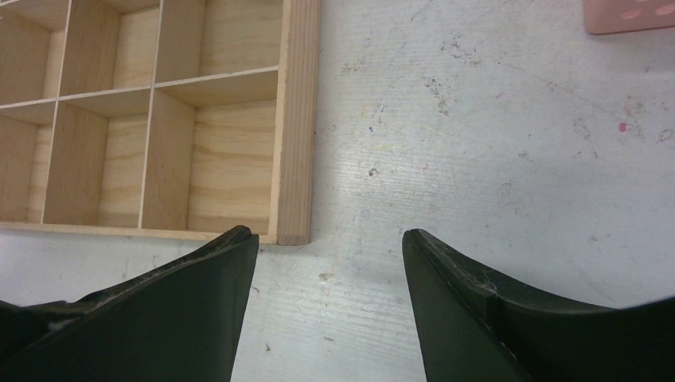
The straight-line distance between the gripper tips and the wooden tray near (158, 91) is twenty centimetres.
